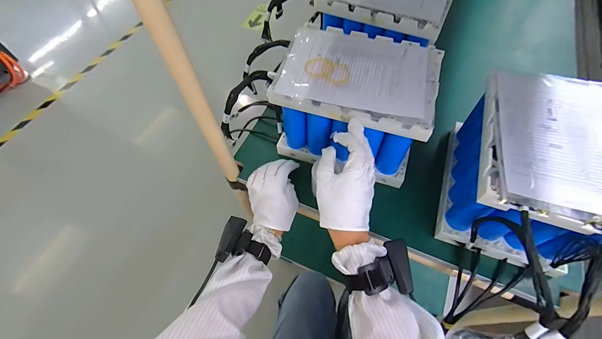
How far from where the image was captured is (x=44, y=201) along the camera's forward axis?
1.684 meters

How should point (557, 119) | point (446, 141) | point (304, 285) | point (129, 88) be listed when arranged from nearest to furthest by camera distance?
1. point (557, 119)
2. point (446, 141)
3. point (304, 285)
4. point (129, 88)

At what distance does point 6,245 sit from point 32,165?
0.448 meters

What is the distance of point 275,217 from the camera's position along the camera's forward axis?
19.13 inches

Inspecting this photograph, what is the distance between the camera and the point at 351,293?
37.3cm

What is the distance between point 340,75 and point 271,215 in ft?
0.825

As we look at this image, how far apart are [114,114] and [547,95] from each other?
7.004 ft

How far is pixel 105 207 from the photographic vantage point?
1909 millimetres

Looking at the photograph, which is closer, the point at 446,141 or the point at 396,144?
the point at 396,144

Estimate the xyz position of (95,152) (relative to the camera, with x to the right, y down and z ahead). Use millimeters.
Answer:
(-1316, -106, 1833)

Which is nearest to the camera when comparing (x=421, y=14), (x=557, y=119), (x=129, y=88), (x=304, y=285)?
(x=557, y=119)

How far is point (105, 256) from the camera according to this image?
6.118 ft

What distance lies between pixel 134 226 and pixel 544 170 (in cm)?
221.7

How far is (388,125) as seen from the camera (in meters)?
0.392

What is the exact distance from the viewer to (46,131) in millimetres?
1596

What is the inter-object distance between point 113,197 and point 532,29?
227.2 cm

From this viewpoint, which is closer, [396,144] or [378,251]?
[378,251]

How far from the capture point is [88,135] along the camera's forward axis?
1.786 metres

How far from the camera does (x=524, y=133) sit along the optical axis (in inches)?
14.29

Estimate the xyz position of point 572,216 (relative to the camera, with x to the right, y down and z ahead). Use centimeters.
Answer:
(29.7, 5.2, 31.3)

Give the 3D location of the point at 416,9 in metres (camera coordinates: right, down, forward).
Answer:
(0.203, -0.281, 0.503)

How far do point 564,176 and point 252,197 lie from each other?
0.433 metres
